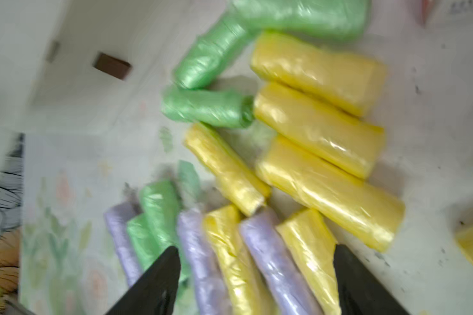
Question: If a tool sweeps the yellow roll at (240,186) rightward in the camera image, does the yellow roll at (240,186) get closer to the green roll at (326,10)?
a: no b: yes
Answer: b

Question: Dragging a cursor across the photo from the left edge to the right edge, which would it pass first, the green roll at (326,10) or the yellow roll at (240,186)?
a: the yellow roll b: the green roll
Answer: a

